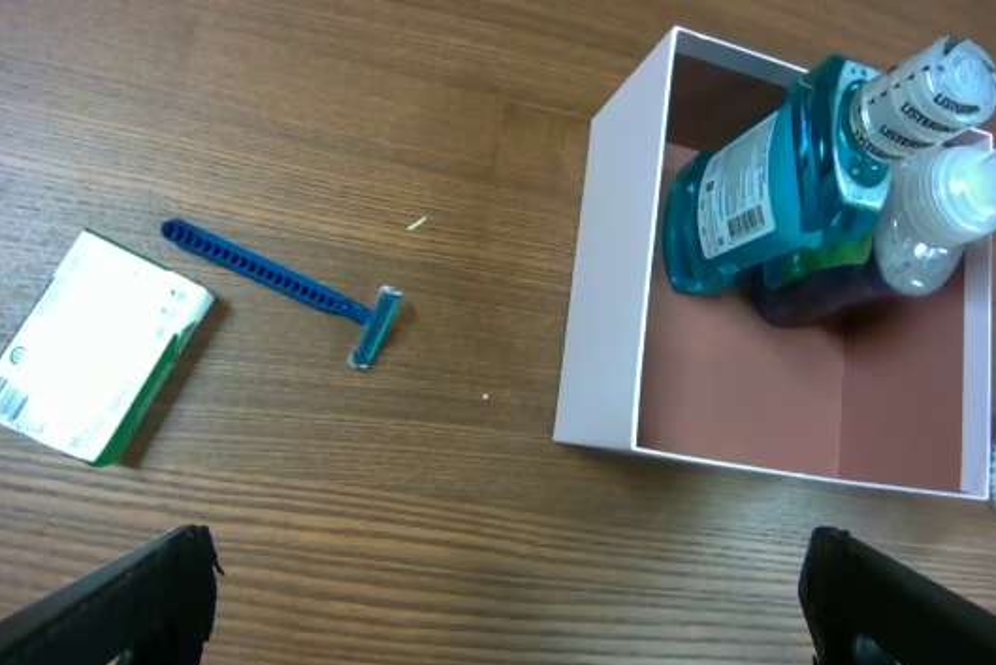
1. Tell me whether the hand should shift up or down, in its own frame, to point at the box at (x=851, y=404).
down
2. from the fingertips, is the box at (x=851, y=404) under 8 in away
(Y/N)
N
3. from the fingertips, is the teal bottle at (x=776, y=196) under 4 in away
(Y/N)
N
